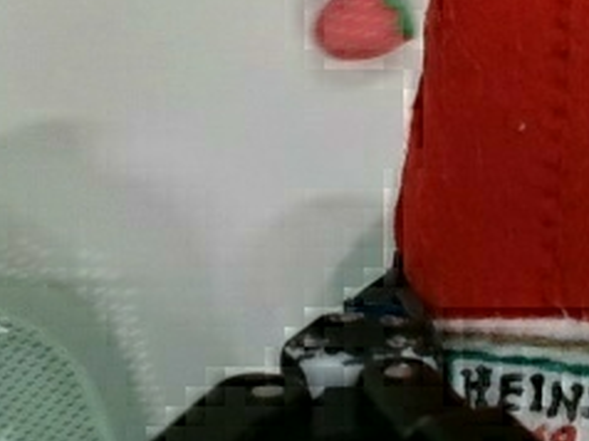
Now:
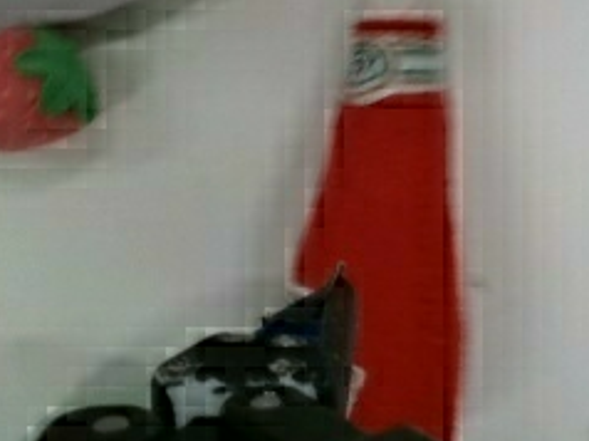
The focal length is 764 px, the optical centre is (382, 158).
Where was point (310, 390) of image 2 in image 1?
on the gripper
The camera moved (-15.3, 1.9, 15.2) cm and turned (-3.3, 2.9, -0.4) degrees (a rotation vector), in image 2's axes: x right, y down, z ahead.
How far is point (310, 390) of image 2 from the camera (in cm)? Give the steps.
Match in image 1: it moves with the camera, so can't triangulate
Depth ≈ 10.8 cm
